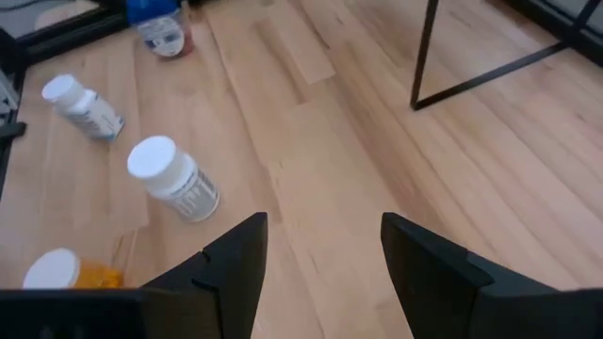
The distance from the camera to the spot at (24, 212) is 379 millimetres.
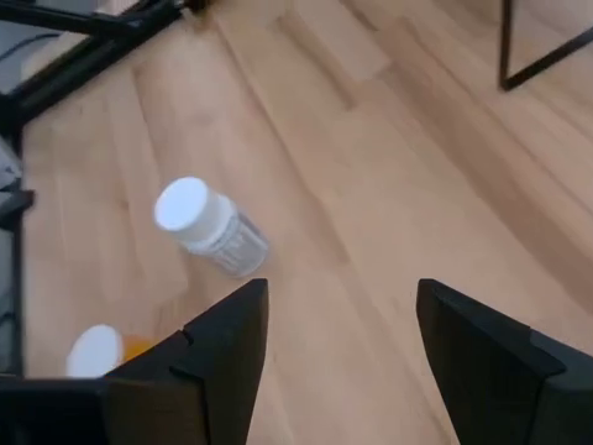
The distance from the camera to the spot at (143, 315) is 376 millimetres.
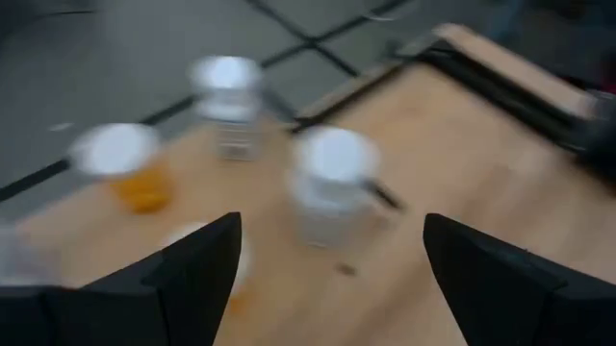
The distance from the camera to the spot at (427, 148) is 515 millimetres.
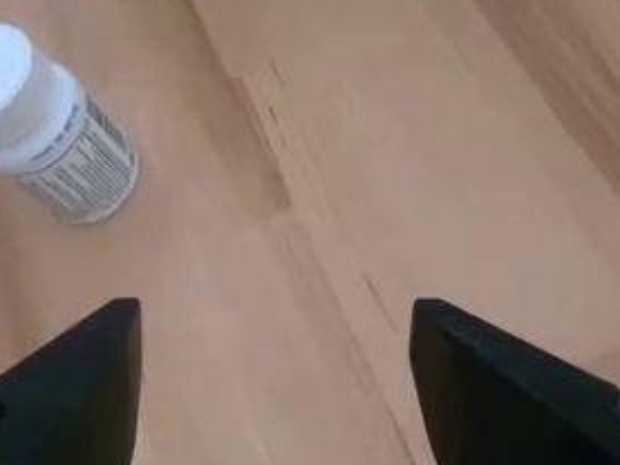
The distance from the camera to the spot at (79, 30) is 374 millimetres.
